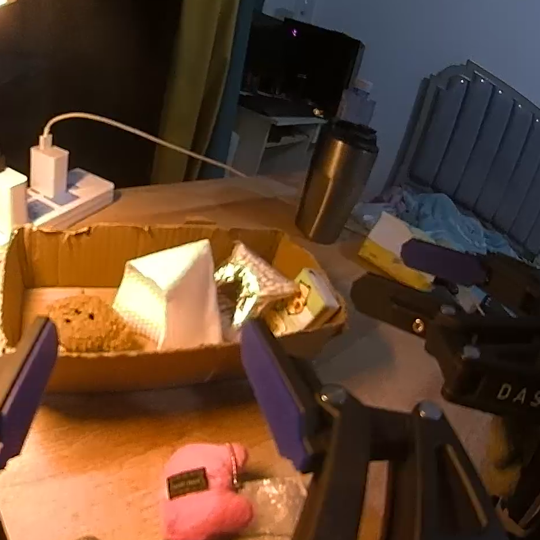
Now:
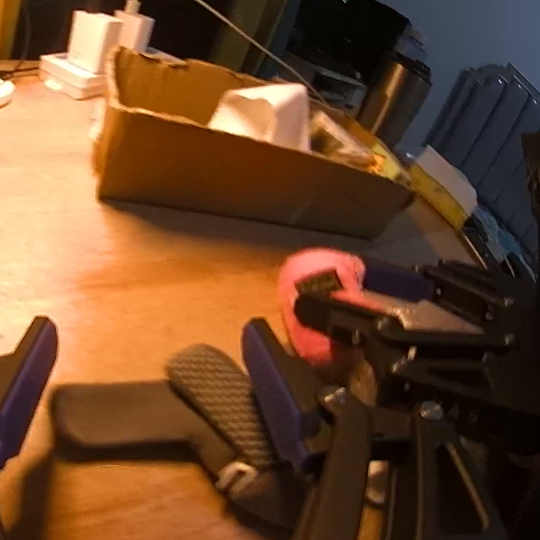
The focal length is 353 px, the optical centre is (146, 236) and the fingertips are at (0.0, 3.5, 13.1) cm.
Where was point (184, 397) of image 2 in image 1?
out of view
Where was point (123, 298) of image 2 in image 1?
[37, 493]
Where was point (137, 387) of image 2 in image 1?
out of view
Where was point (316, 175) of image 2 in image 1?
[212, 356]
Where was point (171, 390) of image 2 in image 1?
out of view
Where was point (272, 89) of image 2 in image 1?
[174, 255]
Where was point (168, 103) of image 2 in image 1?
[79, 271]
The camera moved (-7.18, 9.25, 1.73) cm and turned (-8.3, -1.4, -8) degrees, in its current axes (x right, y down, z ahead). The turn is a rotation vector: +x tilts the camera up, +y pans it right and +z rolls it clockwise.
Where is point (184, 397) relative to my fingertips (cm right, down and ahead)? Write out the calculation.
Same point in image 1: out of view, so can't triangulate
Depth: about 13.1 cm
Right of the camera: about 1.5 cm
Down from the camera: about 6.5 cm
Offset = (right, down, depth) - fingertips = (1.5, 6.5, 13.1) - (0.0, 3.5, 13.1) = (1.5, 3.0, 0.0) cm
Between the fingers? no
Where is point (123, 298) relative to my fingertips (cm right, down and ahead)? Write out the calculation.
Same point in image 1: (37, 493)
Lens distortion: too large to triangulate
Depth: about 17.4 cm
Right of the camera = (x - centre x) * depth / focal length = (123 - 146) * 17.4 / 353 = -1.1 cm
Down from the camera = (y - centre y) * depth / focal length = (298 - 236) * 17.4 / 353 = 3.1 cm
Offset = (right, down, depth) - fingertips = (-1.1, 3.1, 17.4) - (0.0, 3.5, 13.1) = (-1.1, -0.4, 4.3) cm
Between the fingers? no
